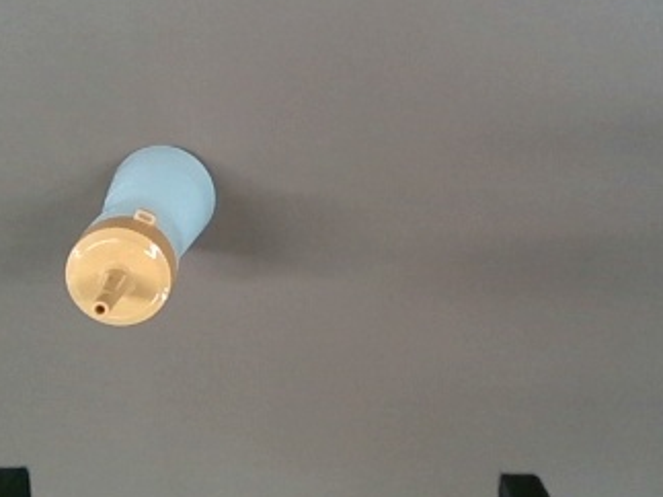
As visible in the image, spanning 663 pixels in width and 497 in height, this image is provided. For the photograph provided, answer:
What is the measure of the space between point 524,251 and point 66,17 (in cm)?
35.1

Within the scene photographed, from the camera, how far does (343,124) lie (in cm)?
53.4

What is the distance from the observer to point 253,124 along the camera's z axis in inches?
20.97

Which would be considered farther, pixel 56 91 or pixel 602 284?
pixel 602 284

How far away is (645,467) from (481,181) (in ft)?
0.90

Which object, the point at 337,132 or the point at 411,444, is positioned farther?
the point at 411,444

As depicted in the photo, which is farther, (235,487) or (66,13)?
(235,487)

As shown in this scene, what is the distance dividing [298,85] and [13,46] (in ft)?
0.62

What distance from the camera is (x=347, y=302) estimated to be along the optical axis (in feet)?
1.90

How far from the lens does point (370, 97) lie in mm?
529

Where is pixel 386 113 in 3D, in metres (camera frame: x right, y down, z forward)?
(0.037, -0.091, 0.533)

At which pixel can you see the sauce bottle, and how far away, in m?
(144, 241), 0.393 m

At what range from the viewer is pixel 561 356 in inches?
23.60

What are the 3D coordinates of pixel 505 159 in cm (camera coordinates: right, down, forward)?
(12.0, -6.2, 54.6)

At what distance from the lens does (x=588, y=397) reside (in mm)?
612

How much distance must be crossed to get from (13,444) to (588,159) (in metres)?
0.47

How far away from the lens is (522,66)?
525 millimetres

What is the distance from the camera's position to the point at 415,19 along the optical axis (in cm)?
51.2
